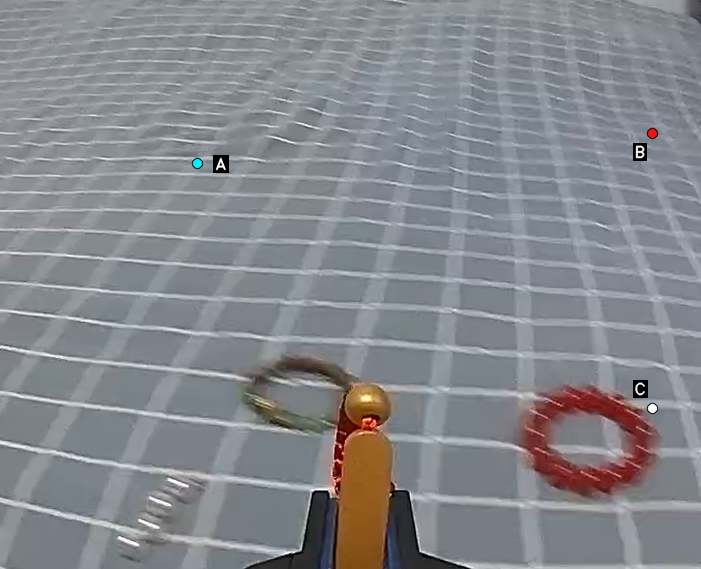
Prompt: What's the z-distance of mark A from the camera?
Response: 0.597 metres

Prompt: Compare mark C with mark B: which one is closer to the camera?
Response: mark C

